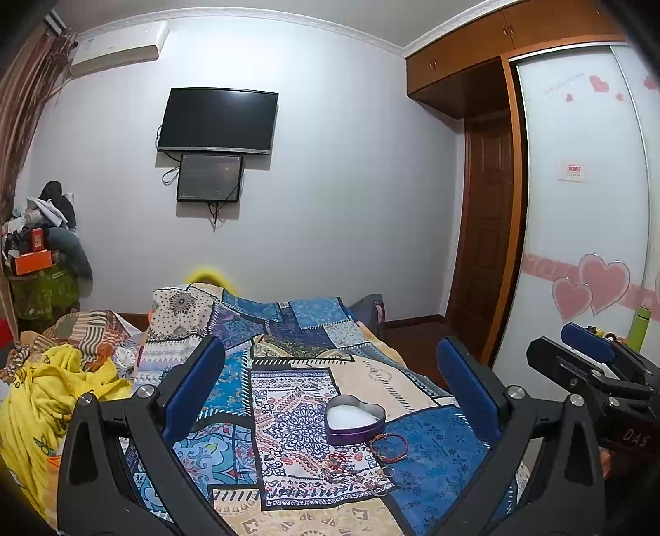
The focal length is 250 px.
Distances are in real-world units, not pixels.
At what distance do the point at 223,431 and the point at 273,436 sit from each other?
7.9 cm

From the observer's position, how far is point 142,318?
2.729 feet

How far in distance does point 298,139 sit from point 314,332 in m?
1.27

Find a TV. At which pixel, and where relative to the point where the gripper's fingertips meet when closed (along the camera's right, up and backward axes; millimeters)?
(219, 120), offset (-675, 921, -1120)

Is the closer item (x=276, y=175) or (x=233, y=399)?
(x=233, y=399)

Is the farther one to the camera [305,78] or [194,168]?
[305,78]

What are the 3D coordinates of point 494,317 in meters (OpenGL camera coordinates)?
(0.880, -0.274, -1.134)

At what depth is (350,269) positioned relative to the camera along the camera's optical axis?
1870 millimetres

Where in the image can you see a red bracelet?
(389, 448)

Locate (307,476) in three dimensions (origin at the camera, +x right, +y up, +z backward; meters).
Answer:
(-0.029, -0.268, -0.239)

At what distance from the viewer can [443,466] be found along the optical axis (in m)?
0.25

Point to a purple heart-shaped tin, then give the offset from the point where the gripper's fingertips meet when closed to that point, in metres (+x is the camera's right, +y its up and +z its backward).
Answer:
(356,419), offset (0.042, -0.210, -0.222)

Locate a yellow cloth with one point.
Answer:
[54,396]

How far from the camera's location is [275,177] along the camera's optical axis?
1.53 m

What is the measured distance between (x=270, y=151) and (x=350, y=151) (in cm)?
57.9

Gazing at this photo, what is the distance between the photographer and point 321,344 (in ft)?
2.67

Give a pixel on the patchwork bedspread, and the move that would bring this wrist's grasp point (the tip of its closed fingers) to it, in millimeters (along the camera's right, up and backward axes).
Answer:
(289, 351), offset (-94, -160, -424)

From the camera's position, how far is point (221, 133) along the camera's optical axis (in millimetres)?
1278

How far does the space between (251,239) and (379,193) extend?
3.256ft

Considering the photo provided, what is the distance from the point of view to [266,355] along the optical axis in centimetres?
52.1

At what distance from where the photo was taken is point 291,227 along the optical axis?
164.2cm

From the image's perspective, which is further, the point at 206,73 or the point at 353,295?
the point at 353,295
